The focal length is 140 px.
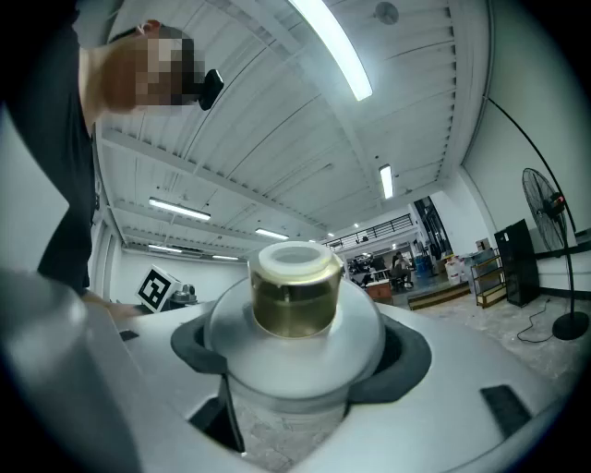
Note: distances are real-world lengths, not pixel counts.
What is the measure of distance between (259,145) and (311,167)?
0.925 metres

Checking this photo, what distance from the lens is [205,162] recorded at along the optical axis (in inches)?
68.45

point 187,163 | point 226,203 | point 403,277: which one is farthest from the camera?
point 403,277

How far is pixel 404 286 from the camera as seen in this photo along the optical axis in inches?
148.83

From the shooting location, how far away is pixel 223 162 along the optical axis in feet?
5.981

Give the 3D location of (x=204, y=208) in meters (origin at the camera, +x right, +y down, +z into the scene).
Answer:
(-2.070, -0.524, 2.792)

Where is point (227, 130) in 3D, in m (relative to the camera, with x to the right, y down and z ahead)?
(-0.847, -1.240, 1.394)

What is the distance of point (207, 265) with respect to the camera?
5.395 metres

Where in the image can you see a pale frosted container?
(294, 333)

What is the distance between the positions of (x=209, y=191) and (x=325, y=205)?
2657 millimetres

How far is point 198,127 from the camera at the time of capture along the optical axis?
1231mm

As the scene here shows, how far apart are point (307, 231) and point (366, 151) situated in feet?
11.215

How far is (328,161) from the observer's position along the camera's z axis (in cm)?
212.1

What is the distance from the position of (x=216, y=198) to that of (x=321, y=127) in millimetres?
2289

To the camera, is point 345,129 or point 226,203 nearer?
point 345,129

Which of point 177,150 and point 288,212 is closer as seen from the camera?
point 177,150

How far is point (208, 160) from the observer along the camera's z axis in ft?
5.658

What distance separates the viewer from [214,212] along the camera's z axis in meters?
3.052
